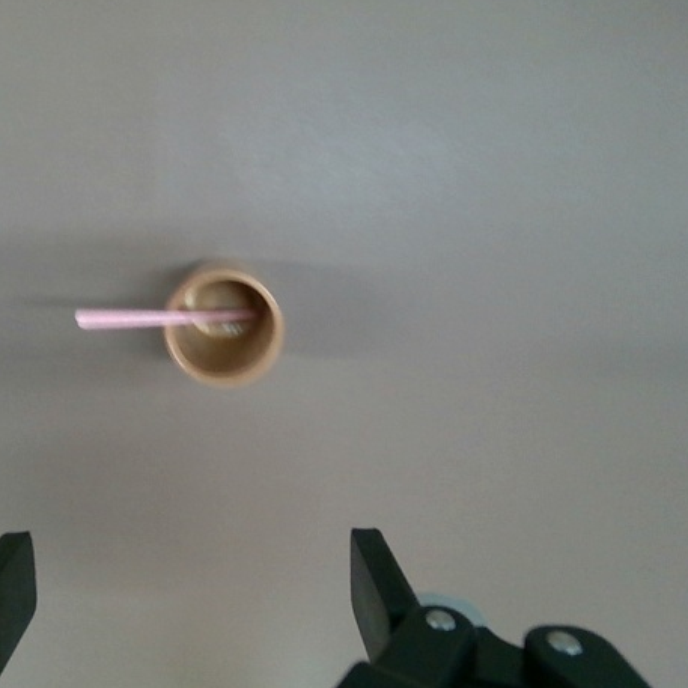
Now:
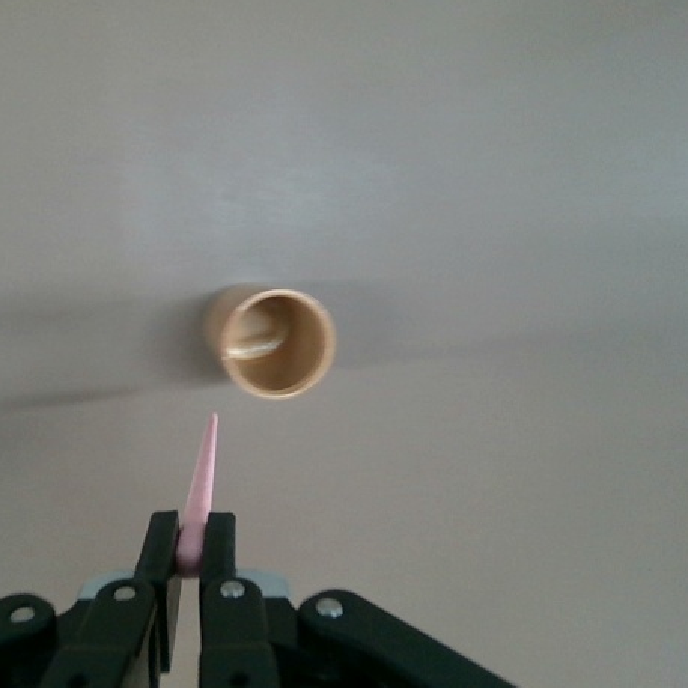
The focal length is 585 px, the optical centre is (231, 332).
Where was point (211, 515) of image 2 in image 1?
on the gripper
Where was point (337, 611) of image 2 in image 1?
on the gripper
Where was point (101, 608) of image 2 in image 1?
on the gripper
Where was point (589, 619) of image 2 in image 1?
hidden
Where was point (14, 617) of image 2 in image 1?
on the gripper
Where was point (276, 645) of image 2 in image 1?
on the gripper
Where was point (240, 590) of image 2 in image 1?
on the gripper
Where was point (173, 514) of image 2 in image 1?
on the gripper
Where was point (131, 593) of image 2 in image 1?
on the gripper
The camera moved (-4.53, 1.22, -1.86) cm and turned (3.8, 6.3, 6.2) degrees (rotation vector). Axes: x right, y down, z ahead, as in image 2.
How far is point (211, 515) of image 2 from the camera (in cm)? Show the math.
Same point in image 1: it moves with the camera, so can't triangulate
Depth ≈ 15.5 cm
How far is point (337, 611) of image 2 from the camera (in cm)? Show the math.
Same point in image 1: it moves with the camera, so can't triangulate
Depth ≈ 10.6 cm
